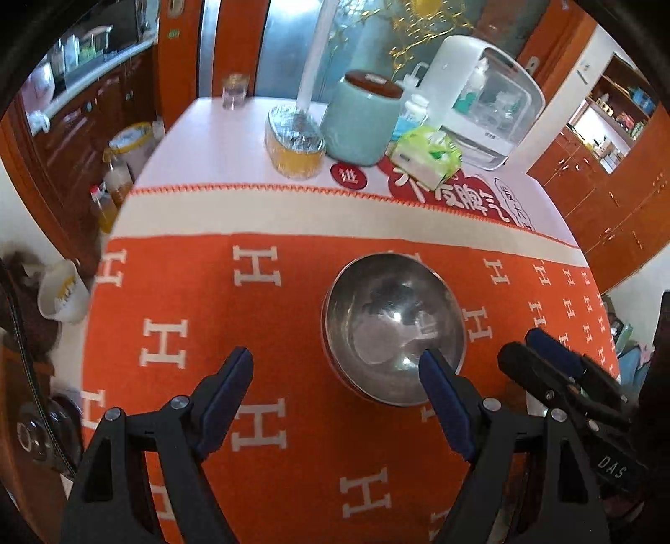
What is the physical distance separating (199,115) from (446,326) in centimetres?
51.8

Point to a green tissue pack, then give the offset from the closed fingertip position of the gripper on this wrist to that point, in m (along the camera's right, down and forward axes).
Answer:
[427,157], offset (0.151, -0.237, 0.227)

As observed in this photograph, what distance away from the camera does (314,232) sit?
0.285 meters

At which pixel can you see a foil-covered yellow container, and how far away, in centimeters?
(295,144), 28.9 centimeters

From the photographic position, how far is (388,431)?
0.203 meters

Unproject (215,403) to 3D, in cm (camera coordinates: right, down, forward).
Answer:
(-4.1, 4.1, 7.6)

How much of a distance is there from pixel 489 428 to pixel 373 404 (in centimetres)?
16.3

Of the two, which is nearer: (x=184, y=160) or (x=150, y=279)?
(x=150, y=279)

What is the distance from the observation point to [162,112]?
410 mm

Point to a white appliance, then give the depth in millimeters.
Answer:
[486,96], 372 millimeters

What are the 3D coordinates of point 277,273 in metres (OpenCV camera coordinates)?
(-0.055, -0.010, 0.249)

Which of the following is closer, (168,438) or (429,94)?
(168,438)

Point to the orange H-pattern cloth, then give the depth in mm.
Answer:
(260, 301), 231 mm

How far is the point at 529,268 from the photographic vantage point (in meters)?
0.388

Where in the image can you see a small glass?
[235, 90]

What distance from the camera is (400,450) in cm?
19.6

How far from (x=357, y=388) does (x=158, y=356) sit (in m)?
0.170

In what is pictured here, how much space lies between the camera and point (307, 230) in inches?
11.17

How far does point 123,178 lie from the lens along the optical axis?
919 mm

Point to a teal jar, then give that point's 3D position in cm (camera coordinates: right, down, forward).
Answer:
[360,121], at (3.7, -22.1, 30.1)

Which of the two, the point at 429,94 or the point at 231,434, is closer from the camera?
the point at 231,434

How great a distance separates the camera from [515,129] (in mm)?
410

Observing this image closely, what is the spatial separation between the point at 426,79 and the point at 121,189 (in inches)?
55.11
